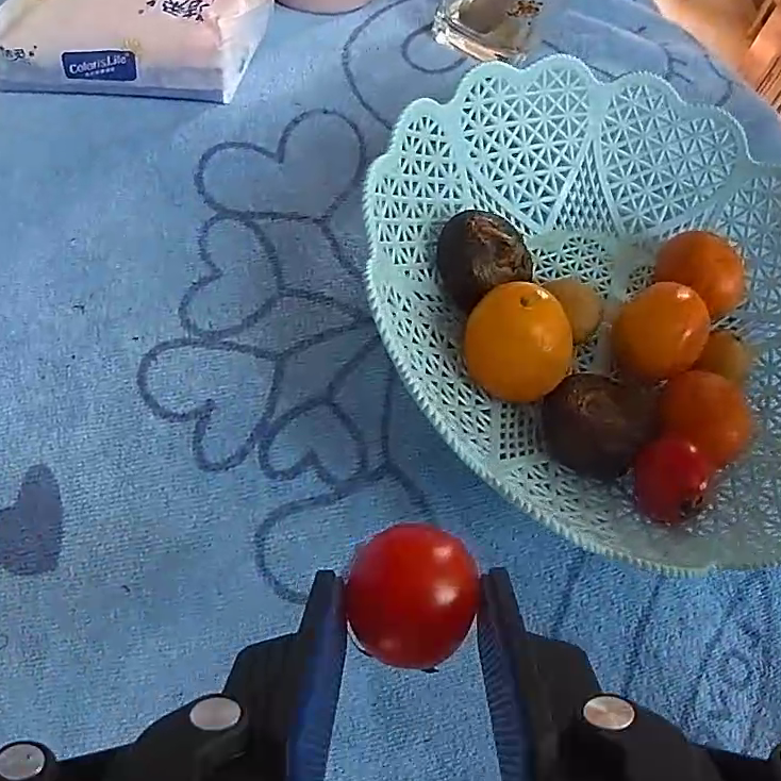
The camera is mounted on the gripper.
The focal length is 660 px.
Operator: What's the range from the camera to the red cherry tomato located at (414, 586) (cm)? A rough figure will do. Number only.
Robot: 11
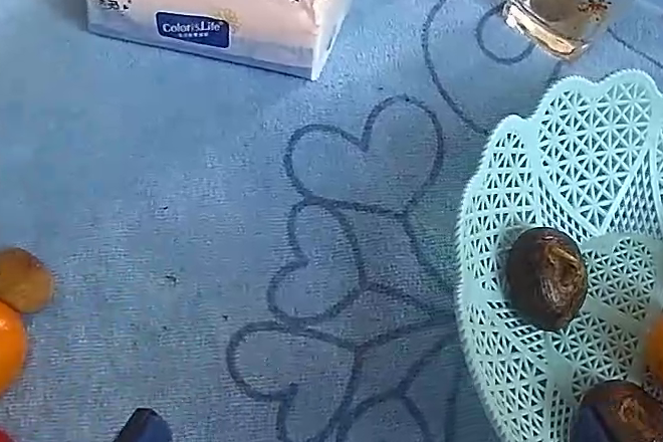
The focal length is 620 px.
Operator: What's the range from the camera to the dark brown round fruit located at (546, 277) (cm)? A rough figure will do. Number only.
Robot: 23
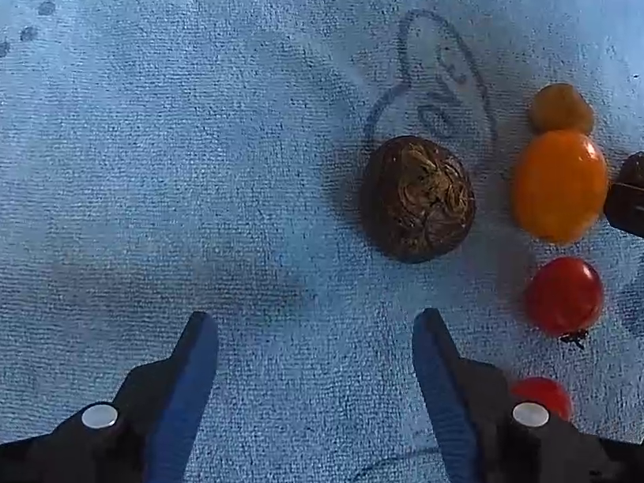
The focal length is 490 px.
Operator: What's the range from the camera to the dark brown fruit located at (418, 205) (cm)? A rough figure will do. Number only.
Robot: 15
